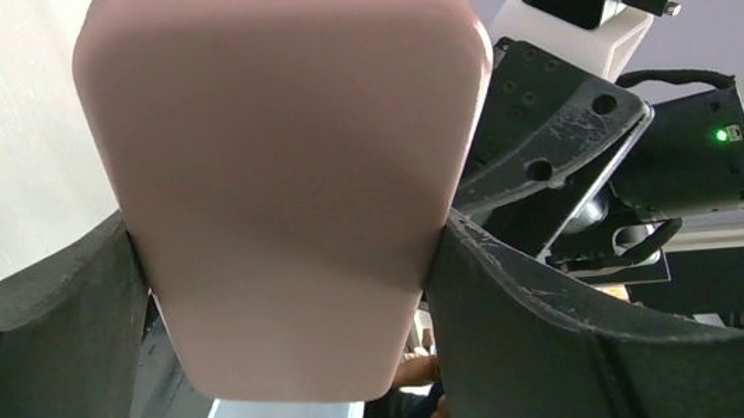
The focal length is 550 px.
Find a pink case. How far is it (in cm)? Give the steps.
Position in the image: (282, 107)
Opposite edges: (100, 154), (465, 154)
Size in the image = 465 - 100 = 365 px
Actual size: about 6.8 cm
Distance = focal length * actual size / size in the image = 550 * 6.8 / 365 = 10.2 cm
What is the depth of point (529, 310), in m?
0.08
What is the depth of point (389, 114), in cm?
9.7
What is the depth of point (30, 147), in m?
0.34
